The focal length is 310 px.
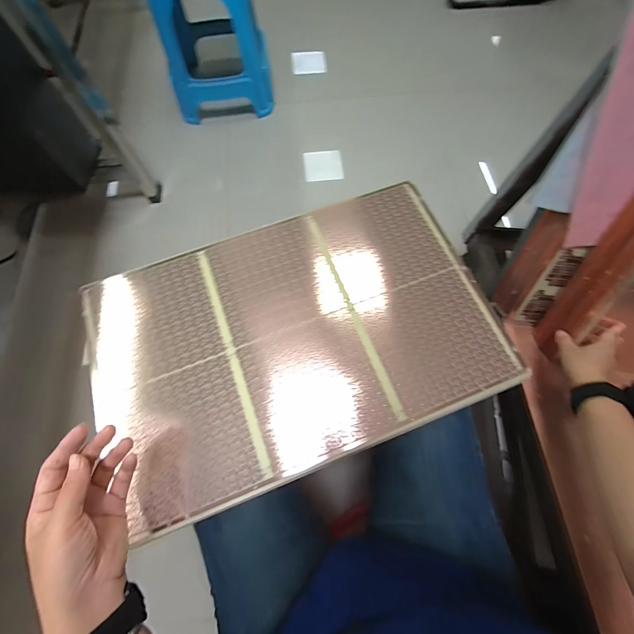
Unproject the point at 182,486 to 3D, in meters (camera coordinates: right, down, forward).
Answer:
(-0.156, 0.196, 0.353)

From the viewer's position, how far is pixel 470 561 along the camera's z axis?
0.36 meters

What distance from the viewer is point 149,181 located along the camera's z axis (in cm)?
103.3

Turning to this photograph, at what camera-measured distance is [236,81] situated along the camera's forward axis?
106.9 cm

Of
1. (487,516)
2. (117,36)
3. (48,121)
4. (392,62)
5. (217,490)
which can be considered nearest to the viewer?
(217,490)

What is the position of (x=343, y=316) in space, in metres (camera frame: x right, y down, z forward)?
(0.036, -0.001, 0.421)

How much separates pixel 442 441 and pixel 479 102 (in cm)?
113.2

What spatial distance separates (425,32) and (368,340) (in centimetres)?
118.9

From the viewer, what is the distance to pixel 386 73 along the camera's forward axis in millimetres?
1125

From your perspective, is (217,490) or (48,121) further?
(48,121)

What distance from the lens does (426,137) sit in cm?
116.5

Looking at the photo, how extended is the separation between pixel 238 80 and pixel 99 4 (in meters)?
0.88

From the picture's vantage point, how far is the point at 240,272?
0.44m

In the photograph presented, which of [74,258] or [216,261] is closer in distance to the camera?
[216,261]

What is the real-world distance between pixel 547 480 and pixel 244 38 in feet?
4.61

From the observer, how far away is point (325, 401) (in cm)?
38.5

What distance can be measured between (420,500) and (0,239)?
155.8 centimetres

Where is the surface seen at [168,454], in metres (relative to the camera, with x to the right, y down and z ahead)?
(-0.177, 0.164, 0.365)

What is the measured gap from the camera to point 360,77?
3.787 feet

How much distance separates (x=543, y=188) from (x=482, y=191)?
0.68 m

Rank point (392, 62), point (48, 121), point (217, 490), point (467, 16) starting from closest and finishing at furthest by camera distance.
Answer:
point (217, 490) < point (48, 121) < point (467, 16) < point (392, 62)

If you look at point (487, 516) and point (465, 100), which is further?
point (465, 100)

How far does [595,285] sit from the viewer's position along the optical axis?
48.1 centimetres
